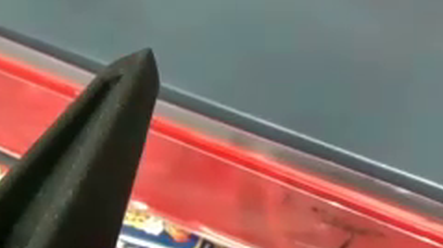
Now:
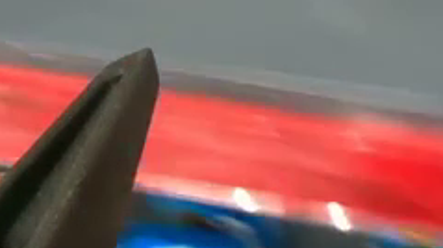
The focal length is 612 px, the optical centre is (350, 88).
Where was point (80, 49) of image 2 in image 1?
[436, 181]
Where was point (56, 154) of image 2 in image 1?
on the gripper
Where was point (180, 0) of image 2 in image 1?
out of view
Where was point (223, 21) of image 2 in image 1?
out of view
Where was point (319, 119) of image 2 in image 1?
out of view
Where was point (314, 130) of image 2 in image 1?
out of view
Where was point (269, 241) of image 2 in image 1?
out of view
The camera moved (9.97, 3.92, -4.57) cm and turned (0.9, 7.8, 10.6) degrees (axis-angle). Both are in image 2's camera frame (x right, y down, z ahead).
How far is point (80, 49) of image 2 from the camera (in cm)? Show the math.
Match in image 1: (436, 181)
Lens distortion: small
With the camera's turn undone = (436, 181) rotated by (-0.9, -7.8, -10.6) degrees = (369, 180)
Shift in x = 369 − 80 = 289 px
Pixels from centre = 369 − 350 = 19 px
Depth = (focal length × move right − pixels from centre × move ahead) / shift = (612 × 9.97 − 19 × (-4.57)) / 289 = (6101.64 − (-86.83)) / 289 = 6188.47 / 289 = 21.4 cm
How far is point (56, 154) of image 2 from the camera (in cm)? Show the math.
Match in image 1: it moves with the camera, so can't triangulate
Depth by eye ≈ 9.2 cm
